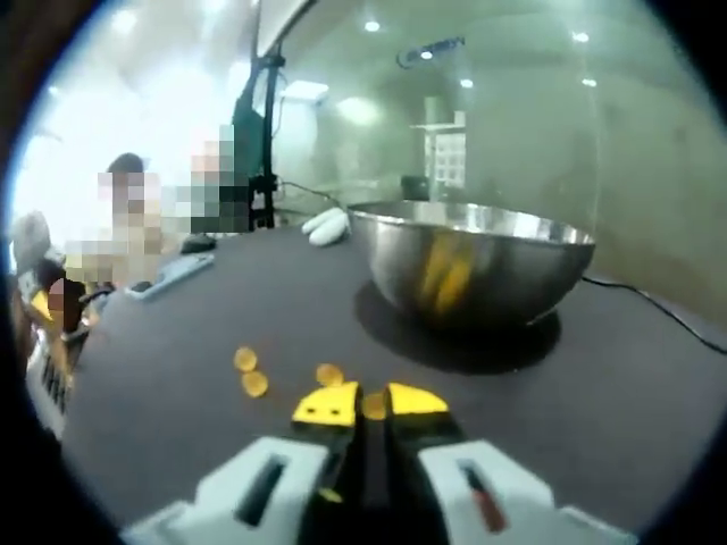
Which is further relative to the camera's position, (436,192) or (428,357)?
(436,192)

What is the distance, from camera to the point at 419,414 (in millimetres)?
78

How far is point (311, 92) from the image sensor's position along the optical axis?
91.1 cm

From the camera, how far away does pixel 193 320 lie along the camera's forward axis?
0.181 metres

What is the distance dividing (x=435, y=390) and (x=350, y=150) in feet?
2.894

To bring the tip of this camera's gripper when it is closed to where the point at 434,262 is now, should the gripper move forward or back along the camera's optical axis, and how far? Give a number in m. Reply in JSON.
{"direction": "back", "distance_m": 0.021}

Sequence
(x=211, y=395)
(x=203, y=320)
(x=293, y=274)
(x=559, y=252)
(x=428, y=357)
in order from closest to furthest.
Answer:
(x=559, y=252) → (x=211, y=395) → (x=428, y=357) → (x=203, y=320) → (x=293, y=274)

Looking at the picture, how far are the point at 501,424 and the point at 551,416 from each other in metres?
0.035

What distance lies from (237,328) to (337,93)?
38.91 inches

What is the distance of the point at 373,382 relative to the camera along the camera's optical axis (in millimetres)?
135

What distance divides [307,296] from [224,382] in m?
0.131

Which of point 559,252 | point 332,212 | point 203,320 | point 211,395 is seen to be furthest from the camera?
point 332,212

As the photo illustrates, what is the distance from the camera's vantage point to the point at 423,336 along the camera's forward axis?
179 millimetres

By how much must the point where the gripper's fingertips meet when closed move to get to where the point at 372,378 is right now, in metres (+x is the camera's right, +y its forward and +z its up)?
(-0.013, 0.010, -0.008)

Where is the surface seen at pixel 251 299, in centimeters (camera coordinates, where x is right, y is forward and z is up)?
(-13.1, 23.1, -2.5)

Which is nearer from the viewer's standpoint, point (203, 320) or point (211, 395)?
point (211, 395)

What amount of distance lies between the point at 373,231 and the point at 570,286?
0.117m

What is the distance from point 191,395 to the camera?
0.339 feet

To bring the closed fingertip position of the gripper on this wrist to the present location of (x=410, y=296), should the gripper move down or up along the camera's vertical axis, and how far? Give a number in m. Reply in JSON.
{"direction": "up", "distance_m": 0.043}

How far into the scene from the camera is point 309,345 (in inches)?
6.52

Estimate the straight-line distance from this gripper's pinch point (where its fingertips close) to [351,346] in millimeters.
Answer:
48

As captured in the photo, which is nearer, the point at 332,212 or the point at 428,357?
the point at 428,357

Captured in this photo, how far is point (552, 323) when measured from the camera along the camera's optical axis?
184 mm

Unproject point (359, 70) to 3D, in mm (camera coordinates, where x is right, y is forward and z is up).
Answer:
(-54, 640, 751)

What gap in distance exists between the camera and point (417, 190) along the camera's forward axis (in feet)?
2.113

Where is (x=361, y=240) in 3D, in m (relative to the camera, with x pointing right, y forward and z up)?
(-0.008, 0.148, 0.022)

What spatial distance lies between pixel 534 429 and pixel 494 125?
54.9cm
